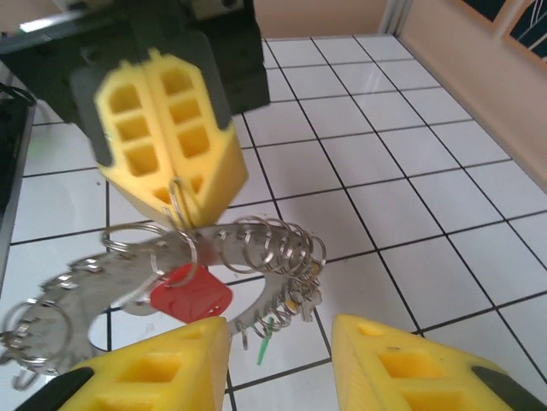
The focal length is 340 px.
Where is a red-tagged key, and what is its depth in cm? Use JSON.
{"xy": [191, 295], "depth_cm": 12.3}
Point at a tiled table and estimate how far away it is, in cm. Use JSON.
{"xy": [410, 171], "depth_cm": 49.1}
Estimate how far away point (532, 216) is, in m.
0.46
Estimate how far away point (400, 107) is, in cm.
58.8
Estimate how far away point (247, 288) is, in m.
0.36
